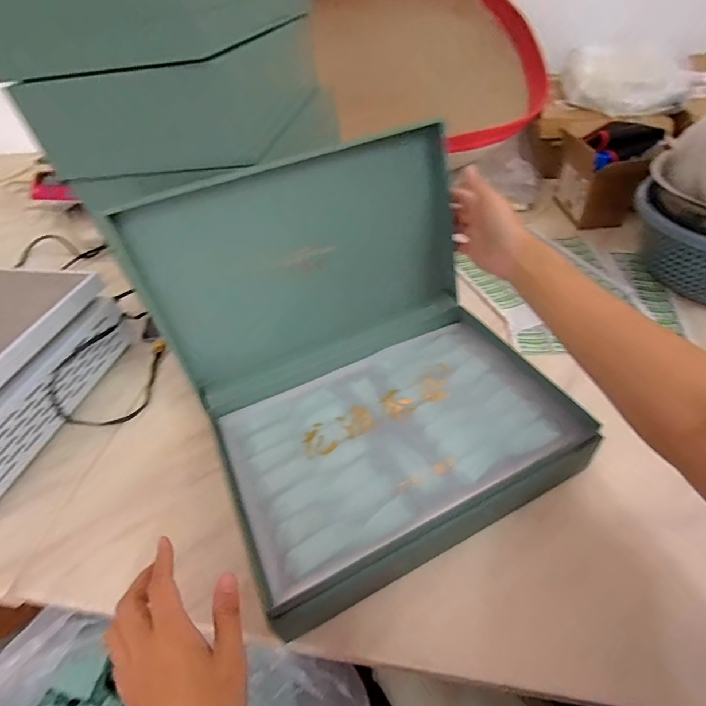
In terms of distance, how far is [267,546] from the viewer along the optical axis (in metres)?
0.37

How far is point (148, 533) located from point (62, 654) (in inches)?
6.14

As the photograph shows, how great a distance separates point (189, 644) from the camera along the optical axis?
10.19 inches

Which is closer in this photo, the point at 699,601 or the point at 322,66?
the point at 699,601

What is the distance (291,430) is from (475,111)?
119.4 cm

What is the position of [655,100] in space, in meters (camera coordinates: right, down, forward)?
(0.619, -0.516, 0.860)

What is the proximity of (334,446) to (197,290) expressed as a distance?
222 mm

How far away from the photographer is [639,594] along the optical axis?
1.250 feet

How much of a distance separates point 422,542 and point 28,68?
59.5cm

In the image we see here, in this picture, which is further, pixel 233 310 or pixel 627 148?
pixel 627 148

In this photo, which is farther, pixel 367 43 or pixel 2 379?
pixel 367 43

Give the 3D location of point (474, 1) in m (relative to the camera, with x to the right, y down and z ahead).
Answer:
(0.297, -0.854, 1.035)

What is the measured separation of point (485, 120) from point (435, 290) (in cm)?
95.8

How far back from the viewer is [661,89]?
88.5 cm

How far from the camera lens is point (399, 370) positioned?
0.51 m

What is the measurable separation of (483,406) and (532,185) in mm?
659

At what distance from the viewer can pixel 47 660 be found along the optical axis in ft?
1.43

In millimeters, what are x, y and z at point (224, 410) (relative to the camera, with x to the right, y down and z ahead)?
(-149, 67, 476)

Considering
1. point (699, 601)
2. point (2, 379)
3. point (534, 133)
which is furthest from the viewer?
point (534, 133)

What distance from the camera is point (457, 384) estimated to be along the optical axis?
1.579 ft

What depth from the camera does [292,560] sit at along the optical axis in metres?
0.36

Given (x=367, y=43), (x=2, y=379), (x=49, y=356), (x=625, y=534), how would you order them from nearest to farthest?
(x=625, y=534)
(x=2, y=379)
(x=49, y=356)
(x=367, y=43)

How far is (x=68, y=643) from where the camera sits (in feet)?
1.45
